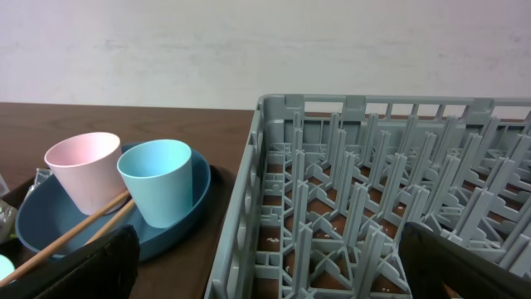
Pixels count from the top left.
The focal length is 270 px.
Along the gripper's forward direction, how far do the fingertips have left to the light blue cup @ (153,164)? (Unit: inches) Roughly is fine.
~8 inches
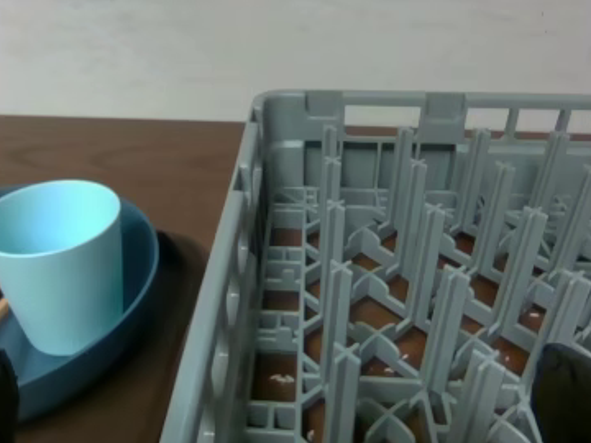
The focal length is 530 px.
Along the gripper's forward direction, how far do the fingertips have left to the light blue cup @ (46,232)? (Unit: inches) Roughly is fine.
~8 inches
